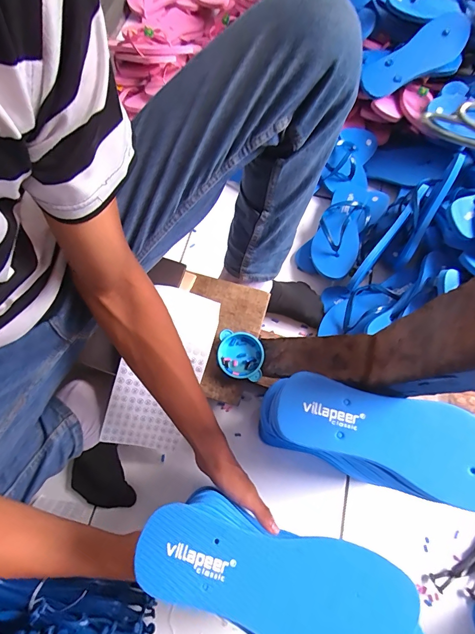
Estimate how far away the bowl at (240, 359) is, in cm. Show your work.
Edges: (240, 331), (240, 379)
True size ≈ 7.7 cm
Size in pixels = 379 − 331 = 48 px
Focal length ≈ 350 px
Distance = focal length × true size ÷ size in pixels = 350 × 7.7 ÷ 48 = 56.1 cm
